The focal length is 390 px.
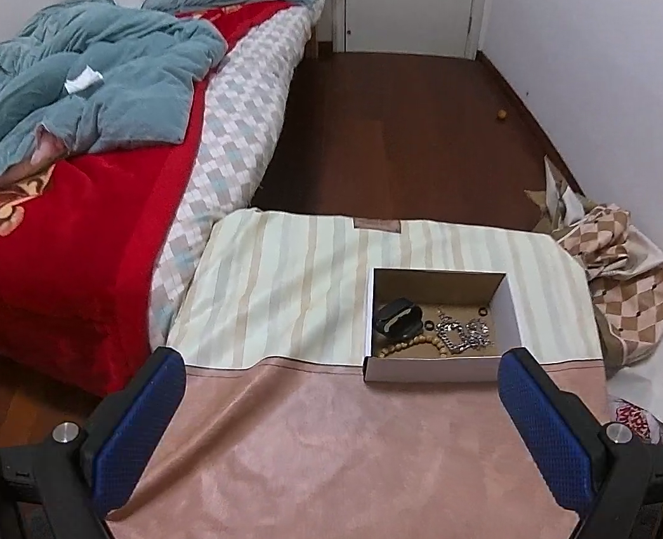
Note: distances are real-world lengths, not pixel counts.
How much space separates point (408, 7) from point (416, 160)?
1.26 meters

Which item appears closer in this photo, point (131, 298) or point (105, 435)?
point (105, 435)

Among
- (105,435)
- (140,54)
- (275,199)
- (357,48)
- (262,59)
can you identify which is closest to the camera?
(105,435)

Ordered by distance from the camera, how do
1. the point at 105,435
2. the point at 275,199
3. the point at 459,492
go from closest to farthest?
the point at 105,435 < the point at 459,492 < the point at 275,199

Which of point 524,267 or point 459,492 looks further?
point 524,267

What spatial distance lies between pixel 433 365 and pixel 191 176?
51.5cm

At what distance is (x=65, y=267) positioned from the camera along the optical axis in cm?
49.2

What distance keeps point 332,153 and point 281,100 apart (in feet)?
1.92

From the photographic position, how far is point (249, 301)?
51.7cm

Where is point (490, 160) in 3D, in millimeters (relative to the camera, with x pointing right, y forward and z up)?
(660, 1478, 443)

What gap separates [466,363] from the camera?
1.313 feet

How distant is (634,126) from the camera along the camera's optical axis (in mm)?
873

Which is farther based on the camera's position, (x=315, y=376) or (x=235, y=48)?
(x=235, y=48)

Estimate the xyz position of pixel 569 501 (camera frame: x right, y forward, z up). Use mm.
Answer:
(54, 66, -55)

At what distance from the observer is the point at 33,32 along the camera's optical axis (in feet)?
3.03

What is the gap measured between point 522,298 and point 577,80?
1.20 metres

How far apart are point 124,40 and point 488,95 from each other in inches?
71.51

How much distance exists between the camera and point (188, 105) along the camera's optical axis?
0.73 metres

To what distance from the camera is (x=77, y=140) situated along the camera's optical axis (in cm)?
67.1

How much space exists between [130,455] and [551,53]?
185.2 centimetres

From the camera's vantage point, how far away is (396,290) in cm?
50.3

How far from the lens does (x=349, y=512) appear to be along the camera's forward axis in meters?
0.36

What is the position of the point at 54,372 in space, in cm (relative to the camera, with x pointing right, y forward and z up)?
(-54.9, 61.4, -21.7)
